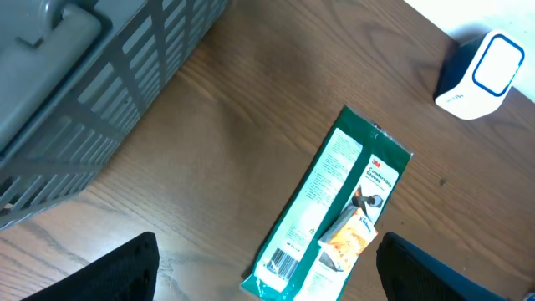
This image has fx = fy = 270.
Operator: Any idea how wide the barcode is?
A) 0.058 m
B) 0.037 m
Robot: B
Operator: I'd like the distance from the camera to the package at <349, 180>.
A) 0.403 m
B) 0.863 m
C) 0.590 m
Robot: A
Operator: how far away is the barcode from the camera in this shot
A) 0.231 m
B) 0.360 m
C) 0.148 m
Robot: B
